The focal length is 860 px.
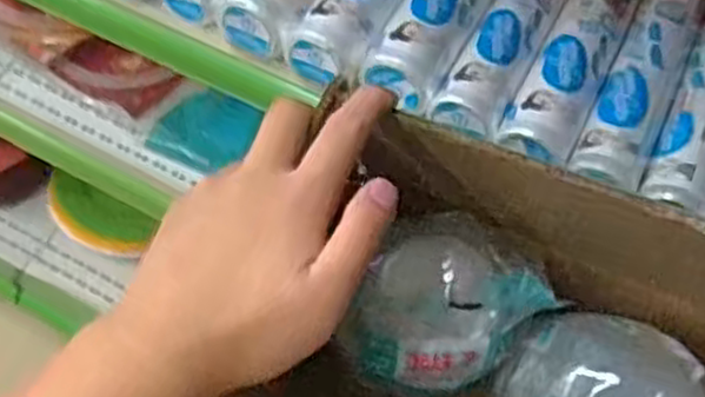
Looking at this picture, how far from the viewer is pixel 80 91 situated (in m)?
1.076

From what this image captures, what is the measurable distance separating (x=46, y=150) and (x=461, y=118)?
24.52 inches

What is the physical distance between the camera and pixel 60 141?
101.2 cm

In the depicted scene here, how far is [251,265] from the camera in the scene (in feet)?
1.189

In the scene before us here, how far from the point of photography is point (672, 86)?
63.7cm

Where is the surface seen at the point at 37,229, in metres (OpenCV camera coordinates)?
(-0.533, 0.051, 1.428)

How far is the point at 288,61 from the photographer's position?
2.115 ft

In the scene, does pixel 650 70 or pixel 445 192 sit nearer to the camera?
pixel 445 192

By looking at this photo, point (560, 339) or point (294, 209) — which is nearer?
point (294, 209)

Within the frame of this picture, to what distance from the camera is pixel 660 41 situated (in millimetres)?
647

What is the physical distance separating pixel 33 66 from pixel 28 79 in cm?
1.8

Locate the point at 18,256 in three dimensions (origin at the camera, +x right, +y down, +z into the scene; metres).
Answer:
(-0.569, 0.098, 1.439)

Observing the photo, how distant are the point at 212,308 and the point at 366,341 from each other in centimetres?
15.0

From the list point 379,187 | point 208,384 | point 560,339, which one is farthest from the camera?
point 560,339

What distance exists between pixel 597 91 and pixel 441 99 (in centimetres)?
11.5

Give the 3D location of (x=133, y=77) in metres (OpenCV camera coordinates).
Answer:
(-0.279, -0.154, 1.068)

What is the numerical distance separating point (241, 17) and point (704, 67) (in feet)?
1.138

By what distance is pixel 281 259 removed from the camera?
0.363 metres

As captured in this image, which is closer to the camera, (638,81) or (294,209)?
(294,209)

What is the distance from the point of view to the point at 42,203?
1410mm

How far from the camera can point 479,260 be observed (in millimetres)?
510

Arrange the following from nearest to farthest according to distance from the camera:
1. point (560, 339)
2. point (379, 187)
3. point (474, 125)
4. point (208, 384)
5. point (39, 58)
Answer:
point (208, 384)
point (379, 187)
point (560, 339)
point (474, 125)
point (39, 58)

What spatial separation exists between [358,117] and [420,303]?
0.439ft
